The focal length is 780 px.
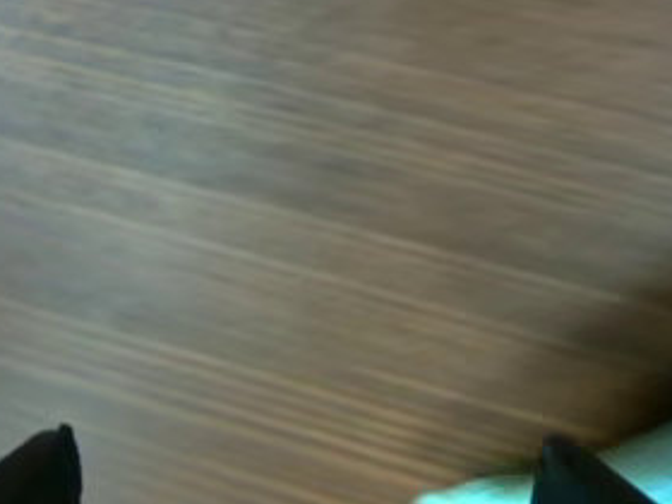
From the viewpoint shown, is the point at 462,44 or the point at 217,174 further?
the point at 217,174

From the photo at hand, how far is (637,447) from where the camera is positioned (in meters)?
0.148

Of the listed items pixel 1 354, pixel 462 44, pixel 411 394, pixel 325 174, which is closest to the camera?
pixel 462 44

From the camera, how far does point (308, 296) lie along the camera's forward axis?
0.509 feet

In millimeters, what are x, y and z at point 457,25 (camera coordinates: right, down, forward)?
(18, -33, 112)

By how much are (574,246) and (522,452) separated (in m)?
0.056

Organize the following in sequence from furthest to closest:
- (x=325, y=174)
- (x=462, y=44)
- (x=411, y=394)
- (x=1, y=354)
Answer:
(x=1, y=354) > (x=411, y=394) > (x=325, y=174) > (x=462, y=44)

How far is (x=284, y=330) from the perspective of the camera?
6.43 inches

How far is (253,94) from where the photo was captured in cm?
12.8

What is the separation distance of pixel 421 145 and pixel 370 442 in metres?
0.080

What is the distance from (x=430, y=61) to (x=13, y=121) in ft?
0.271

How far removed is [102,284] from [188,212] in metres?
0.034

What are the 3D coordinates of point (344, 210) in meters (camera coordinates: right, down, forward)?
(0.001, -0.008, 0.139)

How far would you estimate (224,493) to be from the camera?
20.9 cm

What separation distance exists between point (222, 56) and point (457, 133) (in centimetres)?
4.0

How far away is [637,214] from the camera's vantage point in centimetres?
12.4

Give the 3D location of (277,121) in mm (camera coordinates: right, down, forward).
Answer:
(-10, -22, 131)

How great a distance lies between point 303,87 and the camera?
0.411 feet

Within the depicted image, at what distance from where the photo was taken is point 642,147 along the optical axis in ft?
0.384

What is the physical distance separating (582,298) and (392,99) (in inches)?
1.93

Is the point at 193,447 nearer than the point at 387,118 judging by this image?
No

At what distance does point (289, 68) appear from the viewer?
12.4 cm

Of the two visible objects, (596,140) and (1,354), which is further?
(1,354)
